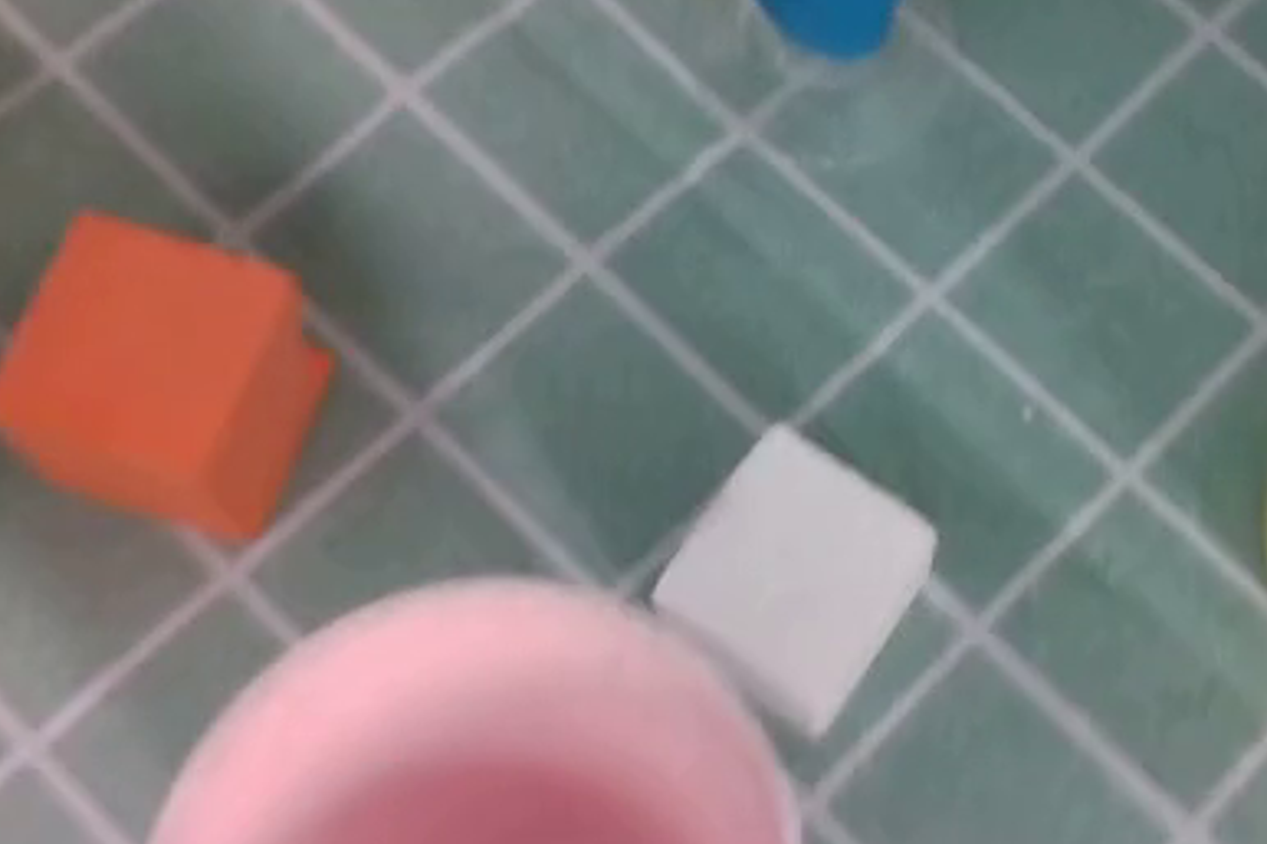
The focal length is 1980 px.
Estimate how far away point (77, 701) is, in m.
0.336
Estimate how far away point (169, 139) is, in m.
0.374
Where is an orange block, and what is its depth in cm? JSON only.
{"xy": [155, 389], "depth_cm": 31.7}
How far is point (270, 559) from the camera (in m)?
0.347
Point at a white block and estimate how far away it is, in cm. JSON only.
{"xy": [805, 563], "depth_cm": 32.3}
